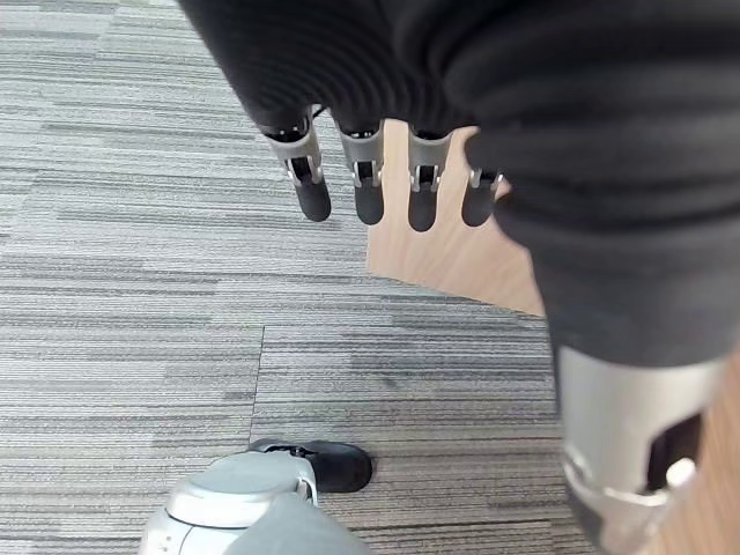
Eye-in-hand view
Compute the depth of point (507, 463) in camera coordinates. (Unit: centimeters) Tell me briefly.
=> It's about 52.9 cm away.
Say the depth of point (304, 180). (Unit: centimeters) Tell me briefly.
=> The camera is 14.4 cm from point (304, 180).
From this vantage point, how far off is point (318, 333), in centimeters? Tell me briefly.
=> I'd say 57.9 cm.
